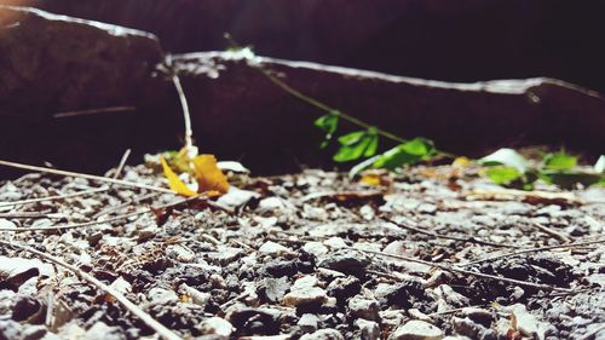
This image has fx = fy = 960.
In the comparison between the fallen stick at [464, 271] and the plant stem at [323, 105], the closer to the camera is the fallen stick.
Lengthwise, the green leaf at [405, 154] comes in at around 53 millimetres.
The longest side of the plant stem at [323, 105] is approximately 232 millimetres.
Along its longest axis, the thin branch at [448, 236] measures 83 millimetres.
The estimated distance from the fallen stick at [464, 271] to the thin branch at [448, 236] is 64 millimetres.
